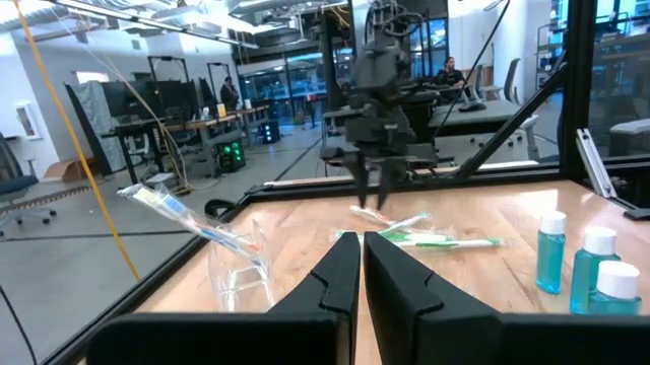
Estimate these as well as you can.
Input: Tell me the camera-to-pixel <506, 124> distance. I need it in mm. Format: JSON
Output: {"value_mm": 674}
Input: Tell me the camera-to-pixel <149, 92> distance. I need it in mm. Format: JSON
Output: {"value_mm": 3987}
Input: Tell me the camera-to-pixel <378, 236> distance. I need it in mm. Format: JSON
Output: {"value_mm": 100}
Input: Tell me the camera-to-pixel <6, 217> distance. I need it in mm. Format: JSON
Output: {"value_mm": 3749}
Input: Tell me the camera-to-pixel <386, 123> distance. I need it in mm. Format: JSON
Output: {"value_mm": 457}
